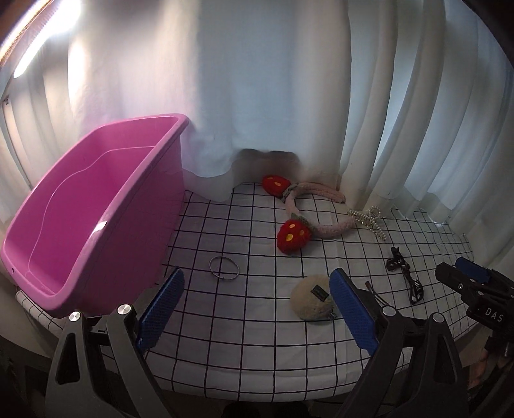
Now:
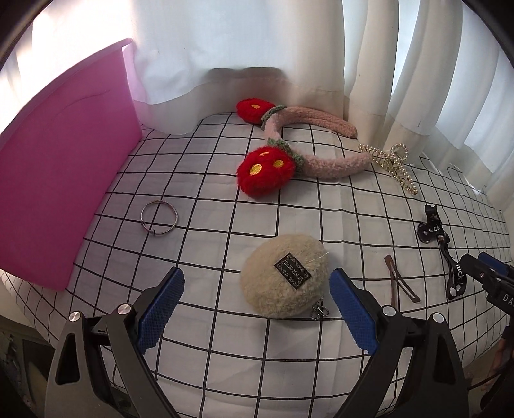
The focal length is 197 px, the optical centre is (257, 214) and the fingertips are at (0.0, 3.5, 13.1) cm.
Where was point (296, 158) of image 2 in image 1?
[311, 228]
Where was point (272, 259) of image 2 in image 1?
[309, 288]
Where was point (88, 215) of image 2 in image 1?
[157, 264]
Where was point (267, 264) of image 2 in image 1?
[306, 291]
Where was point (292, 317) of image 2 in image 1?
[319, 319]
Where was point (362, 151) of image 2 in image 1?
[349, 214]
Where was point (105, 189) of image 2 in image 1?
[167, 243]
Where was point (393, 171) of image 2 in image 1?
[369, 225]
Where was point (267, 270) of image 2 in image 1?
[307, 294]
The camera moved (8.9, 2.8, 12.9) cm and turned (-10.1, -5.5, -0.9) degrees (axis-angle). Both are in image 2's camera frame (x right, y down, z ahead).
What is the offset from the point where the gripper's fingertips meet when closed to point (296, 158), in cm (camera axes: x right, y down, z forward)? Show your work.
In image 1: (311, 228)
Lens distortion: small
Without the rotation = (311, 228) rotated by (10.1, 5.5, 0.9) degrees = (332, 194)
Parallax in x = 332 − 296 = 36 px
Pixels from centre = 332 − 257 = 75 px
Depth = (focal length × move right − pixels from centre × move ahead) ÷ parallax = (197 × 8.9 − 75 × 12.9) ÷ 36 = (1753.3 − 967.5) ÷ 36 = 785.8 ÷ 36 = 21.8 cm
Right of the camera ≈ 4.5 cm
Down from the camera ≈ -6.5 cm
Offset = (right, down, depth) − fingertips = (4.5, -6.5, 21.8) − (0.0, 3.5, 13.1) = (4.5, -10.0, 8.7) cm
Between the fingers? no
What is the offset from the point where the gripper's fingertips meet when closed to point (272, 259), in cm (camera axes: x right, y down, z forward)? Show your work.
In image 1: (309, 288)
Lens distortion: too large to triangulate
Depth by eye ≈ 14.5 cm
Right of the camera = (x − centre x) × depth ÷ focal length = (272 − 257) × 14.5 ÷ 197 = 1.1 cm
Down from the camera = (y − centre y) × depth ÷ focal length = (259 − 214) × 14.5 ÷ 197 = 3.3 cm
Offset = (right, down, depth) − fingertips = (1.1, 3.3, 14.5) − (0.0, 3.5, 13.1) = (1.1, -0.2, 1.4) cm
Between the fingers? maybe
